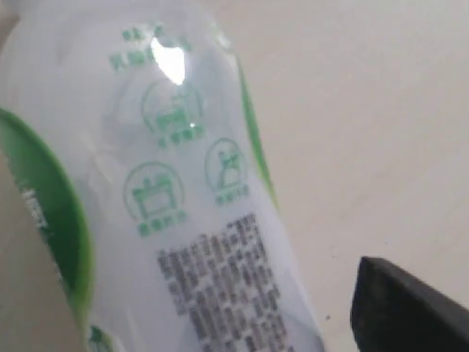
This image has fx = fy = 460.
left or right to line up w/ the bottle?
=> Left
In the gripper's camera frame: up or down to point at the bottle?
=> Up
